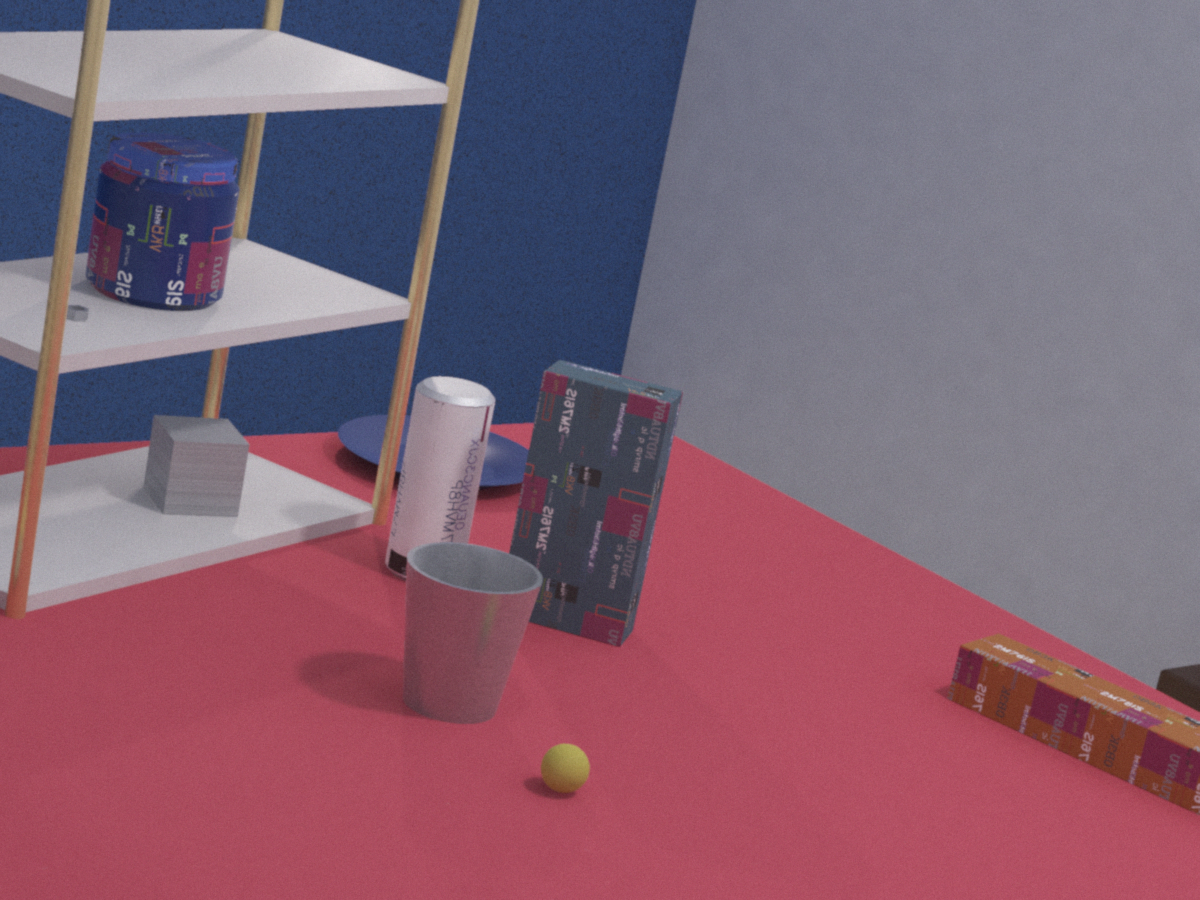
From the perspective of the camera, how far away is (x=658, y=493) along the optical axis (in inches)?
68.57

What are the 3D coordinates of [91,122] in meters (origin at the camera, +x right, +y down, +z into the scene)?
(-0.290, -0.187, 1.518)

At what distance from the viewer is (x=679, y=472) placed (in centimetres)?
215.2

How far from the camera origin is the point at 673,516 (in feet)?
6.69

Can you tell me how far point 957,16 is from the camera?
4626 millimetres

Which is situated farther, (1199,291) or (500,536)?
(1199,291)

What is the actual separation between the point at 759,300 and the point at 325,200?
35.08 inches

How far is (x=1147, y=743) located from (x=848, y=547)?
413 millimetres

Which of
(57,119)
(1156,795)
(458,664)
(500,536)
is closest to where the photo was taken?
(458,664)

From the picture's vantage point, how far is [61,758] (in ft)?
4.70

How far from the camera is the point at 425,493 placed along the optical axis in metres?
1.77

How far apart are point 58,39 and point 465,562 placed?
427mm

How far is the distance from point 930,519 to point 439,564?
3.21 m

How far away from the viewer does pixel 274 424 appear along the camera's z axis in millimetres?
4665

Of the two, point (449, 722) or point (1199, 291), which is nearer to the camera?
point (449, 722)

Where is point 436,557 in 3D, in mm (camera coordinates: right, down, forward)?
(-99, 65, 1608)

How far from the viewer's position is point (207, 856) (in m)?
1.36
